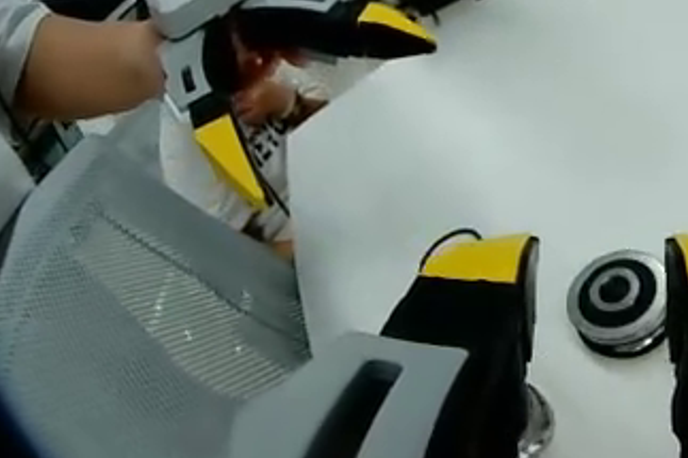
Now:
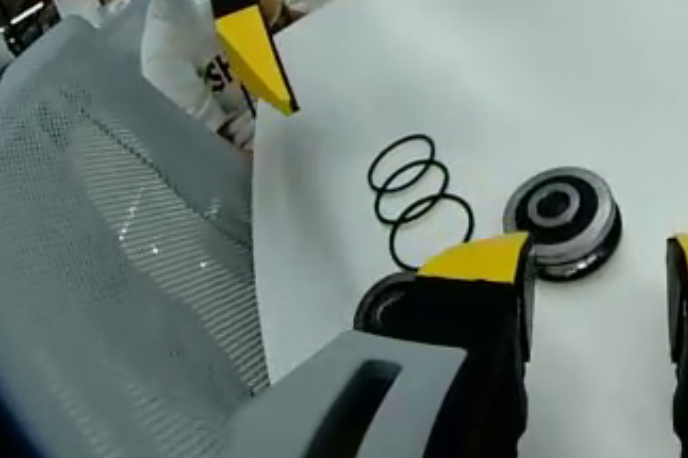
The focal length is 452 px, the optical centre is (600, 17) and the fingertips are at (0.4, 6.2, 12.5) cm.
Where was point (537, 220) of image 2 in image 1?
[600, 305]
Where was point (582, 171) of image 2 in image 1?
[637, 253]
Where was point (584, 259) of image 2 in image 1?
[647, 338]
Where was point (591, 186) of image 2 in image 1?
[648, 268]
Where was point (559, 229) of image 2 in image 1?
[621, 312]
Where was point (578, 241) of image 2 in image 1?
[641, 323]
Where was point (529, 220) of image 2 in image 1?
[591, 305]
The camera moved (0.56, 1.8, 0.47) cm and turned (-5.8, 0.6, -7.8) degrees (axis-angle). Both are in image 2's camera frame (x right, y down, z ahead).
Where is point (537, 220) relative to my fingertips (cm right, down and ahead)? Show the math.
Same point in image 1: (600, 305)
Lens distortion: too large to triangulate
Estimated depth ≈ 14.7 cm
Right of the camera ≈ -2.2 cm
Down from the camera ≈ 7.2 cm
From the fingertips = (right, down, depth) - fingertips = (-2.2, 7.2, 14.7) - (0.4, 6.2, 12.5) = (-2.6, 1.0, 2.2) cm
Is that point where the fingertips would close? no
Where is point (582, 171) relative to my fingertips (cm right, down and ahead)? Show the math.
Same point in image 1: (637, 253)
Lens distortion: too large to triangulate
Estimated depth ≈ 16.5 cm
Right of the camera ≈ -0.7 cm
Down from the camera ≈ 5.9 cm
From the fingertips = (right, down, depth) - fingertips = (-0.7, 5.9, 16.5) - (0.4, 6.2, 12.5) = (-1.1, -0.3, 4.0) cm
Is that point where the fingertips would close? no
